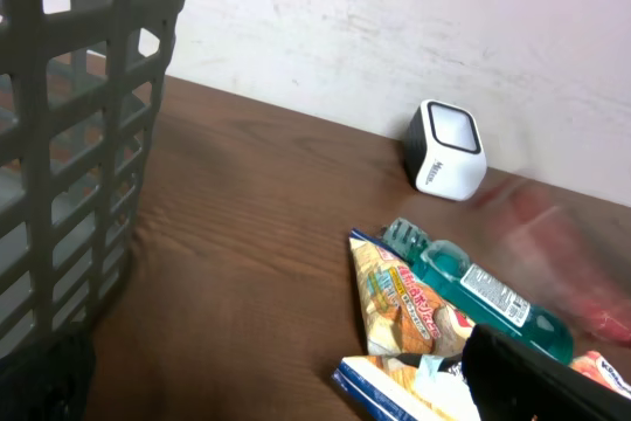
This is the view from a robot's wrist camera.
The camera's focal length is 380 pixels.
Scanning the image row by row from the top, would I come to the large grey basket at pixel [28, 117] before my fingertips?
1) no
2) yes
2) yes
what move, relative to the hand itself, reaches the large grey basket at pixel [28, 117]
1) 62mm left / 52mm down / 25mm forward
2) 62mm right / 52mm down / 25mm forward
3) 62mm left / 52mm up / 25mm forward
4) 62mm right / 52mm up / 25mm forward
3) 62mm left / 52mm up / 25mm forward
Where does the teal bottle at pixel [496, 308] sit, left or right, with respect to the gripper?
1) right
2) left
1) right
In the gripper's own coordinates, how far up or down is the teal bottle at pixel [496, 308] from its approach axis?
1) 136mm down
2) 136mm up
1) 136mm down
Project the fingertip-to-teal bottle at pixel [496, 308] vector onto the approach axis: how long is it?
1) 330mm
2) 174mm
2) 174mm
